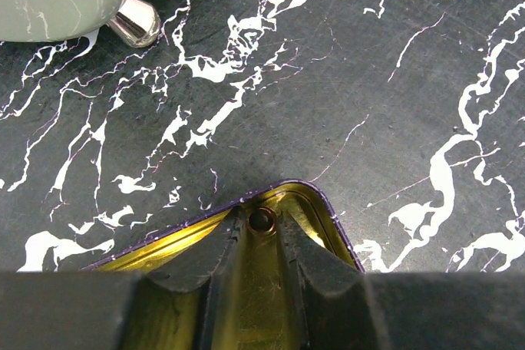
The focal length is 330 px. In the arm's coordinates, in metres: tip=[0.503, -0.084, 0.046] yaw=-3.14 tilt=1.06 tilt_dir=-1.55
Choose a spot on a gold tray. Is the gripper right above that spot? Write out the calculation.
Gold tray: pixel (318, 212)
Spot straight below the gripper: (261, 218)
Error right in the image ≈ 0.029 m
Error up in the image ≈ 0.004 m
Image right, in the arm's axes = (cos(yaw), sin(yaw)) = (cos(-3.14), sin(-3.14)) = (-1.000, -0.002)
Image up, in the arm's axes = (-sin(yaw), cos(yaw)) = (0.002, -1.000)
Move = error right × image right + error up × image up = 0.029 × (-1.000, -0.002) + 0.004 × (0.002, -1.000) = (-0.029, -0.004) m
Goal = tip + move = (0.503, -0.084) + (-0.029, -0.004) = (0.474, -0.088) m
Distance to move = √((-0.029)² + (-0.004)²) = 0.029 m
Lined up (within 0.02 m)? 0.029 ≥ 0.02, so no
